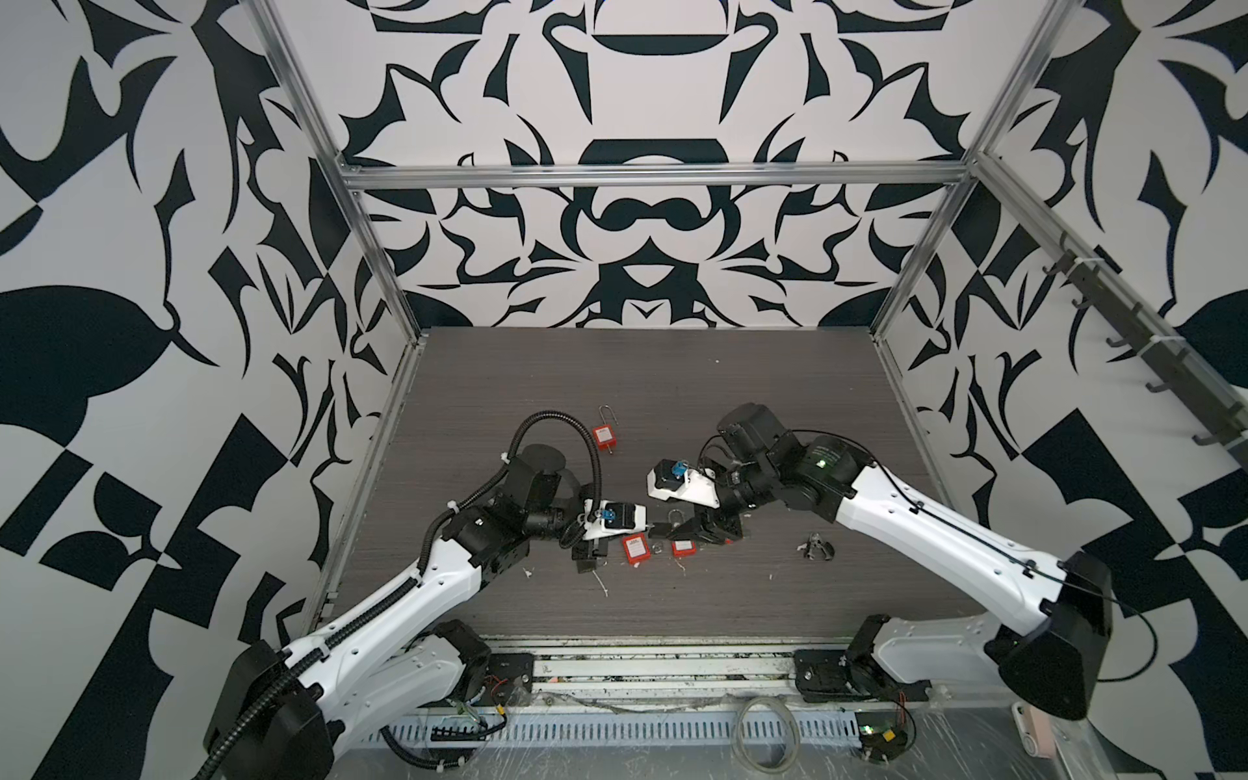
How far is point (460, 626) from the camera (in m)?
0.688
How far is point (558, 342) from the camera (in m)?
1.265
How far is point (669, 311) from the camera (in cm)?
125.4
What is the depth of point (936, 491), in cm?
100.5
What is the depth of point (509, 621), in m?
0.823
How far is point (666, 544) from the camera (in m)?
0.894
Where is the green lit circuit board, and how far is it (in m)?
(882, 734), 0.715 m
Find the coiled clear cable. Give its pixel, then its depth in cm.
(737, 728), 70.6 cm
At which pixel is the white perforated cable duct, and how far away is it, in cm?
(772, 727), 72.0 cm
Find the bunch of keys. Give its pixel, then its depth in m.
(814, 543), 0.885 m
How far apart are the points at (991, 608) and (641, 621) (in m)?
0.515
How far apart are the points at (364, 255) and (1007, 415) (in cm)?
131.3
